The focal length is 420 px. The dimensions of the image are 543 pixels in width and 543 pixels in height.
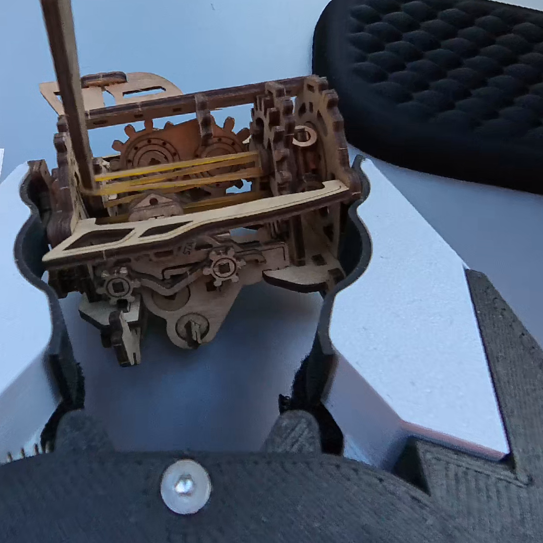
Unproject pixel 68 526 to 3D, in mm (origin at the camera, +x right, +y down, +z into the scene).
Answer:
(-24, 28, 50)

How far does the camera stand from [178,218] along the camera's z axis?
0.10 metres

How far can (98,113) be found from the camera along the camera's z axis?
0.11 metres

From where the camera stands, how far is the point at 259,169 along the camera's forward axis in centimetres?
11.8

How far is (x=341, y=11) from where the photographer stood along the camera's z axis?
0.22 metres

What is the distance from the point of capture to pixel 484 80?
0.23 metres

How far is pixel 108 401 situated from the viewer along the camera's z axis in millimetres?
148

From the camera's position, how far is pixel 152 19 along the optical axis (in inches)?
8.21

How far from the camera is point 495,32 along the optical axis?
24.4 centimetres

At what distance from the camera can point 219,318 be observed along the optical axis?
0.433 feet

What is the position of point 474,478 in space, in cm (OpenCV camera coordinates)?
(2.5, 2.5, 6.6)

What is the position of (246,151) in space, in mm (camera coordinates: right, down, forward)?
(-9, -39, 128)
